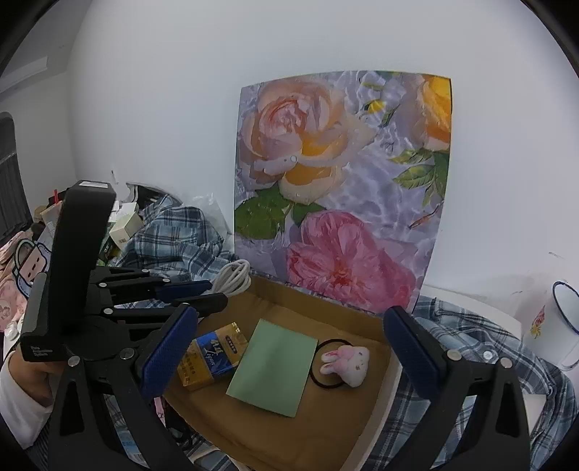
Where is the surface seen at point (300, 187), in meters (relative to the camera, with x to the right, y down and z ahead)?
(0.014, -0.071, 0.283)

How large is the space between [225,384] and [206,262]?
197 millimetres

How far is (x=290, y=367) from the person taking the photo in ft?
0.667

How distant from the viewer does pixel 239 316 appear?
0.905 ft

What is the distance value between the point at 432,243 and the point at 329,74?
23.7 cm

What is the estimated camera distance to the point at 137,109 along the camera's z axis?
465 millimetres

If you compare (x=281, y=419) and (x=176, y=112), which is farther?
(x=176, y=112)

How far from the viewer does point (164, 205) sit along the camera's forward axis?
0.448m

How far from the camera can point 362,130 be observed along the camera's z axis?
0.718 ft

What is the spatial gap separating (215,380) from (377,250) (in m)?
0.235

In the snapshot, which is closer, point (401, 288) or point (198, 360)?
point (198, 360)

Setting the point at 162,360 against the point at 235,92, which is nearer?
the point at 162,360

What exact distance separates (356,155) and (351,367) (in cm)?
22.4

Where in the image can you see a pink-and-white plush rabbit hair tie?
(346,363)

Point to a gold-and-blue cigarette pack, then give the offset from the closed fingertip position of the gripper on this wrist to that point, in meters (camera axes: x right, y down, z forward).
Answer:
(213, 357), offset (-0.082, 0.087, 0.077)

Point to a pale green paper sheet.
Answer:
(273, 366)

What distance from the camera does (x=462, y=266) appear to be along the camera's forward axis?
25.6 cm

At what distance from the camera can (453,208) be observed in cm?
23.1

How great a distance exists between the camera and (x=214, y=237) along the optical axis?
1.373 ft

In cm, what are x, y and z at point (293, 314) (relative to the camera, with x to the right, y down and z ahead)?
(0.6, 9.2, 27.4)
